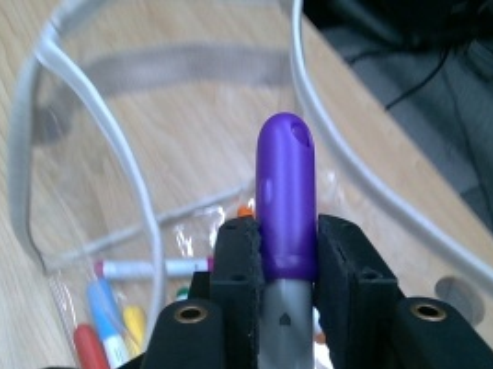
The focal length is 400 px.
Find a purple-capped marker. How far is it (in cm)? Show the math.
Position in the image: (284, 195)
Opposite edges: (256, 197), (315, 197)
Apparent span = 315 - 256 = 59 px
Physical span: about 1.6 cm
Distance from the camera = focal length * physical span / apparent span = 400 * 1.6 / 59 = 10.8 cm
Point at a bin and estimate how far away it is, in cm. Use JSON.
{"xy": [85, 101], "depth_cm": 15.0}
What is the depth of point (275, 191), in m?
0.105
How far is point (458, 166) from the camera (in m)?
1.355
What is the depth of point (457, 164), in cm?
135.7
